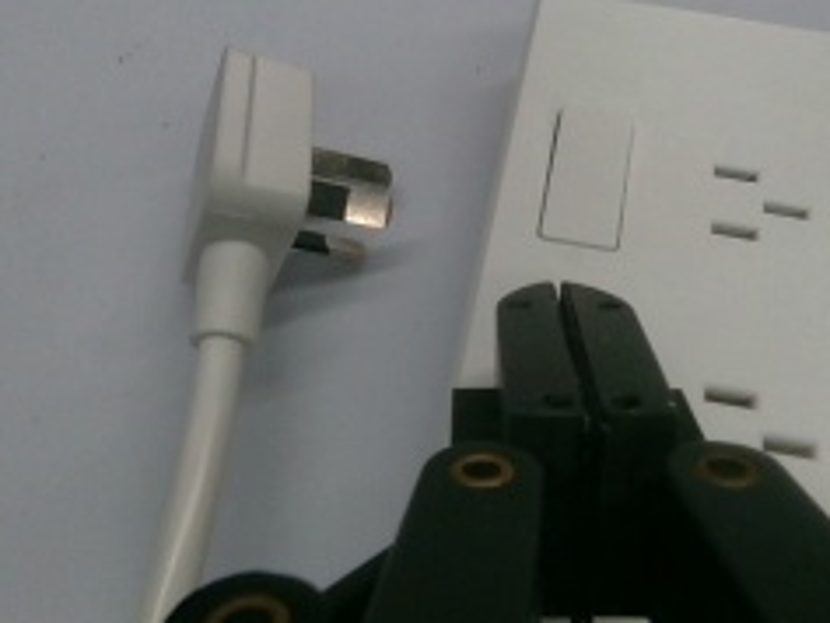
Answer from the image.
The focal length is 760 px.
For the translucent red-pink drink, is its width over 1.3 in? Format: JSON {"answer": null}
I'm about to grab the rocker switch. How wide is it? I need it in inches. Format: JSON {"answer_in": 0.5}
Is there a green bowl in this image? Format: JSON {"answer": false}
